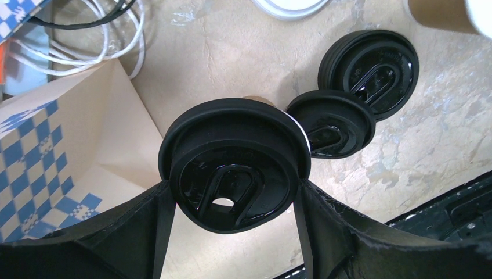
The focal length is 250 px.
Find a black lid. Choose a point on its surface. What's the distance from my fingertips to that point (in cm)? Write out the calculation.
Where the fingertips would meet: pixel (236, 184), depth ≈ 14.8 cm
Black lid: pixel (369, 63), depth ≈ 22.1 cm
Forward = object depth - fingertip depth = 22.1 - 14.8 = 7.3 cm
Right of the fingertips ≈ 11.5 cm
Down from the fingertips ≈ -9.5 cm
Distance = √(forward² + right² + down²) = √(7.3² + 11.5² + (-9.5)²) = 16.6 cm
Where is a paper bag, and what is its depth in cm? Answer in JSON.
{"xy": [80, 139], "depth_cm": 19.6}
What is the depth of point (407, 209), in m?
0.339
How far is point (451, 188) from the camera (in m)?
0.327
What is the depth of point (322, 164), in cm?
30.7
